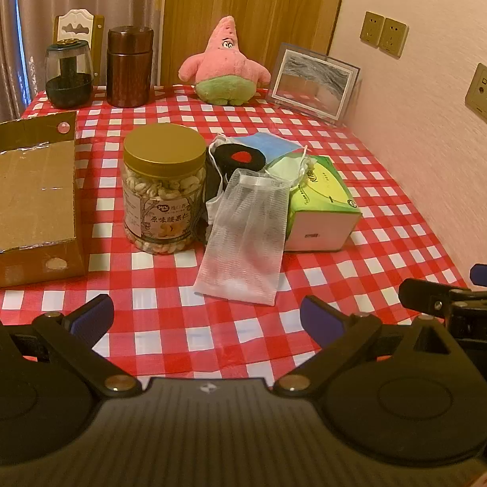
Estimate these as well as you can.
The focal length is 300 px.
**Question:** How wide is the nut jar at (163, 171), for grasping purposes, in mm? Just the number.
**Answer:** 91

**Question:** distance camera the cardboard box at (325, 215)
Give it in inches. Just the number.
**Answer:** 13.5

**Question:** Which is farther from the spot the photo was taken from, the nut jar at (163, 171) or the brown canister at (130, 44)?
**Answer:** brown canister

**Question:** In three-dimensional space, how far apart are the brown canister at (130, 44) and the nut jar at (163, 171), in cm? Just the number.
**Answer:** 45.8

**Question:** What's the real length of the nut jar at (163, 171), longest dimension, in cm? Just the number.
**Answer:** 16.2

